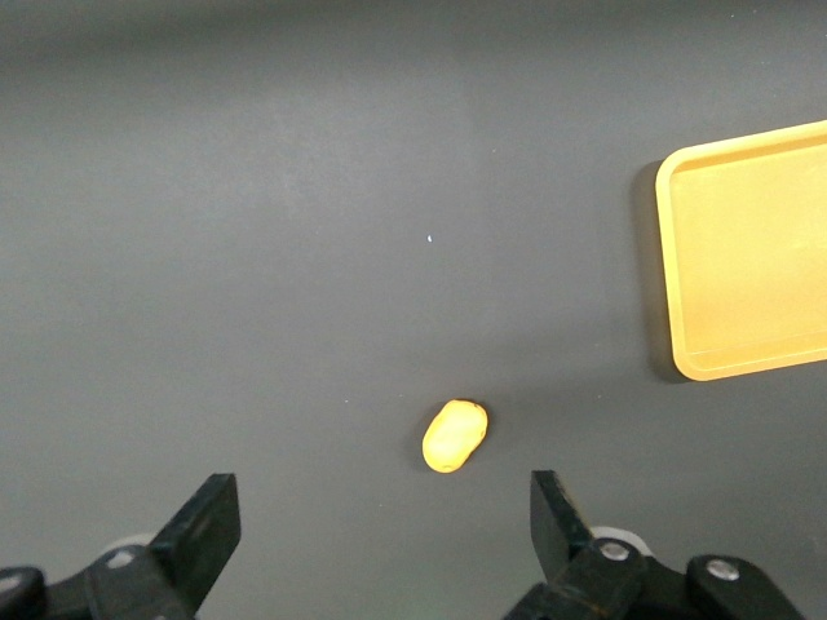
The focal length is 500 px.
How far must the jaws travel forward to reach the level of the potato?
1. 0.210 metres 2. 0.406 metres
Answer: 2.
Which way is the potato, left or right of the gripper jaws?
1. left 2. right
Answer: 2.
